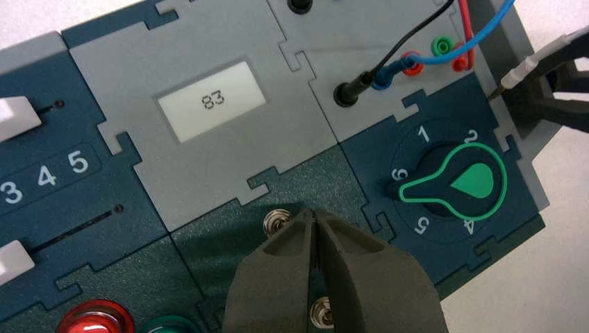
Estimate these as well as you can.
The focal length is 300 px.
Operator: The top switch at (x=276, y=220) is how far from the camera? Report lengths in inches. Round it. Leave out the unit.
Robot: 6
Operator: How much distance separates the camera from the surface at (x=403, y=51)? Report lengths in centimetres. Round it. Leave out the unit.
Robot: 17
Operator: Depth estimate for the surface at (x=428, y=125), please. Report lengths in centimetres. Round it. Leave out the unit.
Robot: 18
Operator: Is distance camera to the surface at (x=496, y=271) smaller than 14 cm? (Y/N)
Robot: N.
